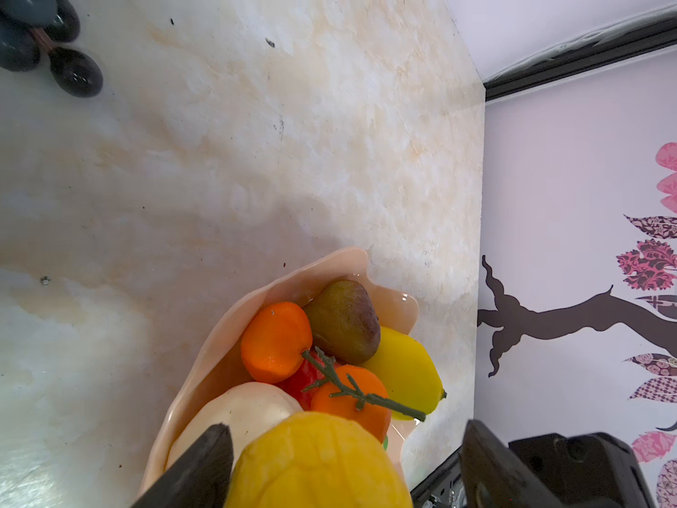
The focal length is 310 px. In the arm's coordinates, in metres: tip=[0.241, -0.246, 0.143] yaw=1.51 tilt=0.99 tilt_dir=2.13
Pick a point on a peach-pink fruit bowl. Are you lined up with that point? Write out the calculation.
Peach-pink fruit bowl: at (203, 366)
Spot straight below the gripper: (202, 386)
Gap right in the picture ≈ -0.004 m
Gap up in the picture ≈ 0.010 m
Picture right, in the arm's axes = (cos(yaw), sin(yaw)) = (cos(1.51), sin(1.51)) = (0.061, 0.998)
Picture up, in the arm's axes = (-sin(yaw), cos(yaw)) = (-0.998, 0.061)
Move = gap right × picture right + gap up × picture up = -0.004 × (0.061, 0.998) + 0.010 × (-0.998, 0.061) = (-0.010, -0.003) m
Goal = tip + move = (0.241, -0.246) + (-0.010, -0.003) = (0.231, -0.249) m
Distance to move = √((-0.010)² + (-0.003)²) = 0.010 m
Lined up (within 0.02 m)? 0.010 < 0.02, so yes
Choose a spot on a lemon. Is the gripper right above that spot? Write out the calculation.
Lemon: at (409, 371)
Spot straight below the gripper: (202, 386)
Gap right in the picture ≈ 0.128 m
Gap up in the picture ≈ -0.015 m (as if seen from straight overhead; perspective puts the point's pixel above the landing spot)
Picture right, in the arm's axes = (cos(yaw), sin(yaw)) = (cos(1.51), sin(1.51)) = (0.061, 0.998)
Picture up, in the arm's axes = (-sin(yaw), cos(yaw)) = (-0.998, 0.061)
Move = gap right × picture right + gap up × picture up = 0.128 × (0.061, 0.998) + (-0.015) × (-0.998, 0.061) = (0.023, 0.127) m
Goal = tip + move = (0.241, -0.246) + (0.023, 0.127) = (0.264, -0.119) m
Distance to move = √(0.023² + 0.127²) = 0.129 m
Lined up (within 0.02 m)? 0.129 ≥ 0.02, so no
